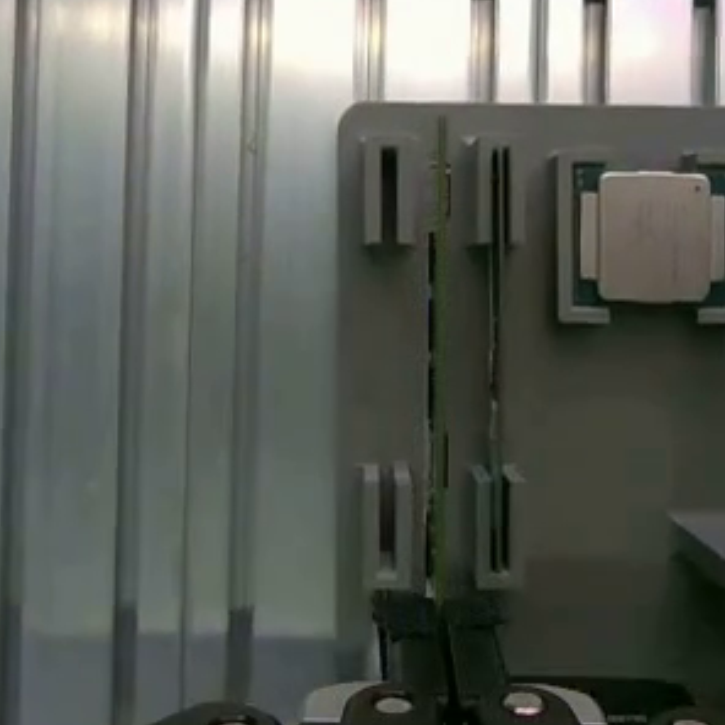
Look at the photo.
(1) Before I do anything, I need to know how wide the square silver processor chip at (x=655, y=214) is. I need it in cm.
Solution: Looks like 4 cm.
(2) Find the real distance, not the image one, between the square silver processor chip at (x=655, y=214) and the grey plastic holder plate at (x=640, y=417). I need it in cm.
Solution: Best guess: 7 cm.
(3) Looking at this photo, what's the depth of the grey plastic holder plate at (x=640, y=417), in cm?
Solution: 33 cm from the camera.
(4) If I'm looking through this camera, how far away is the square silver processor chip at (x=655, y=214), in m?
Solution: The camera is 0.32 m from the square silver processor chip at (x=655, y=214).
